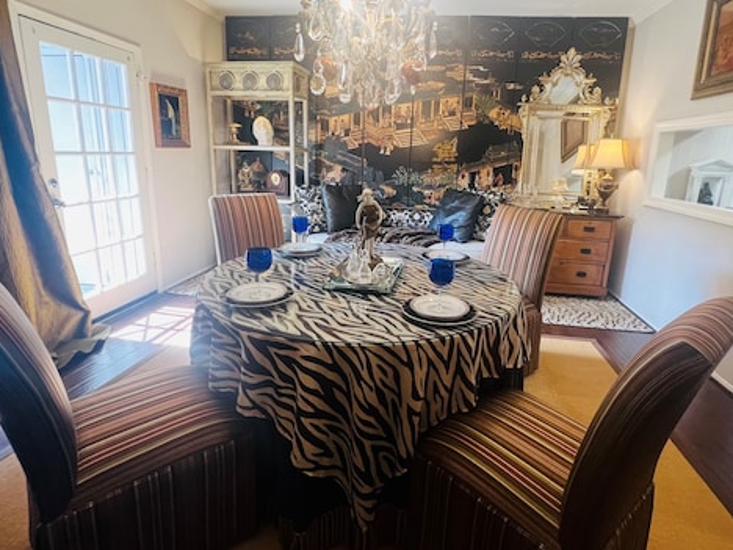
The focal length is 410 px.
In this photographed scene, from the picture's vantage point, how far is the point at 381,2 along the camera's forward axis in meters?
1.74

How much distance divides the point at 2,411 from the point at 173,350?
5.78 ft

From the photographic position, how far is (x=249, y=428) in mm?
1371

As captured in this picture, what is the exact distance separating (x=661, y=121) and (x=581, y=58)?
1055 mm

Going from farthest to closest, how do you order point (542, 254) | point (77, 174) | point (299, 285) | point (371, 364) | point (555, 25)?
point (555, 25), point (77, 174), point (542, 254), point (299, 285), point (371, 364)

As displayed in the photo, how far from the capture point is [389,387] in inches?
46.6

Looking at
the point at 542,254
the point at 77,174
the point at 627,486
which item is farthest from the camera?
the point at 77,174

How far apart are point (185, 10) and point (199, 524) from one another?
3928 mm

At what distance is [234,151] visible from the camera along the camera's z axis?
435cm

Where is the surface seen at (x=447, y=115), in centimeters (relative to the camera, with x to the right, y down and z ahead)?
(82, -161, 395)

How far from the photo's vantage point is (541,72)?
3.69 m

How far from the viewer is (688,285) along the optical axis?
2665 mm

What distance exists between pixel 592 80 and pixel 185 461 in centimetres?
428

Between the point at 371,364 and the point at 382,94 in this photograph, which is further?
the point at 382,94

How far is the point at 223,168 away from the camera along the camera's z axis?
4346mm

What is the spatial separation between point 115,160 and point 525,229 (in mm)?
2899

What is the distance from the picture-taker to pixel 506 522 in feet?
3.50

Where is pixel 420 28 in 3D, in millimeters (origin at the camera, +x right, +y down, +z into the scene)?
(256, -1148, 1806)

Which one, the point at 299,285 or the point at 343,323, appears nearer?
the point at 343,323

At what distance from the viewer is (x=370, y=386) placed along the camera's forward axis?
46.4 inches

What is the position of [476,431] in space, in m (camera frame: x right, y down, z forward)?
(0.34, 0.47, 1.27)

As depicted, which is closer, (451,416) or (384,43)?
(451,416)

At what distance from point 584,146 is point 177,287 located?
392cm
